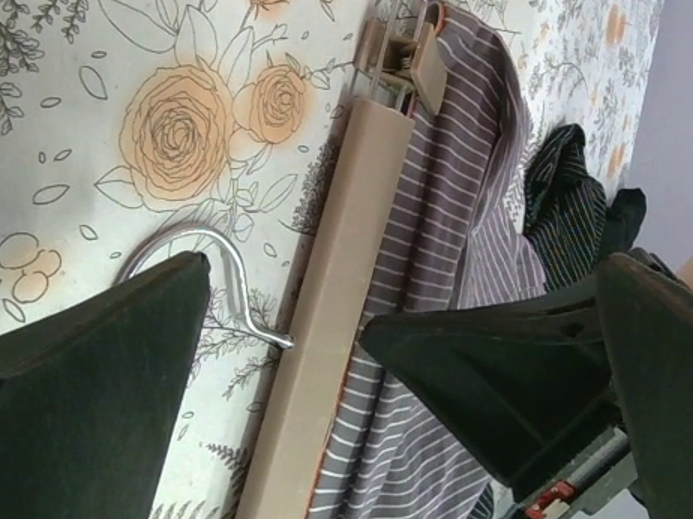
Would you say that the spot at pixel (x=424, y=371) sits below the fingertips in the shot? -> yes
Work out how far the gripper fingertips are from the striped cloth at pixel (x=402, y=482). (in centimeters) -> roughly 22.1cm
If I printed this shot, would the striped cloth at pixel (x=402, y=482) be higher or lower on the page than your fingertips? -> lower
